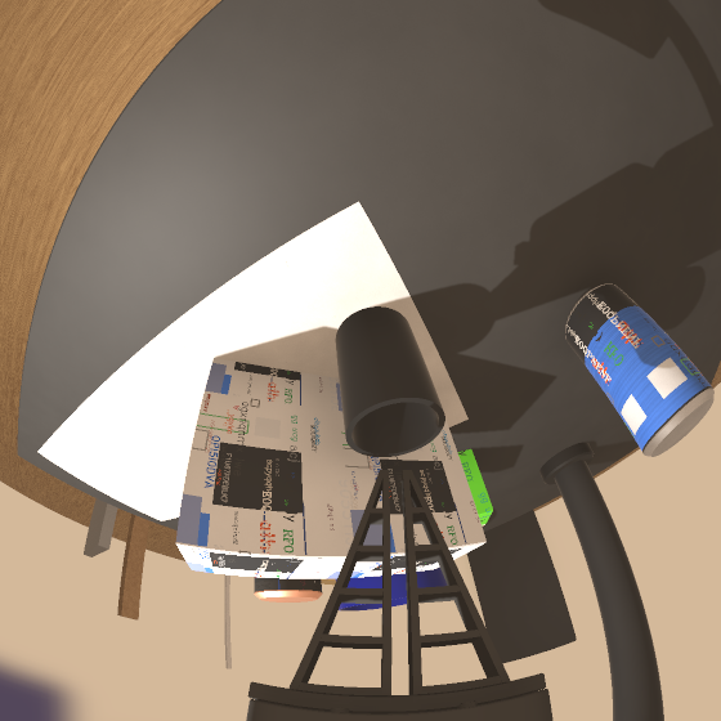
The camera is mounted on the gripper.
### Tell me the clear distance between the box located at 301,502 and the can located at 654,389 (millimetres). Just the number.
118

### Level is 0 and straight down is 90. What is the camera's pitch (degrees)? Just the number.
47

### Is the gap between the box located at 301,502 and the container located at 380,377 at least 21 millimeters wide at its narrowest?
no

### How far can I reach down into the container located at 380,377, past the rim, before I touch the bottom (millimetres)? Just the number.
70

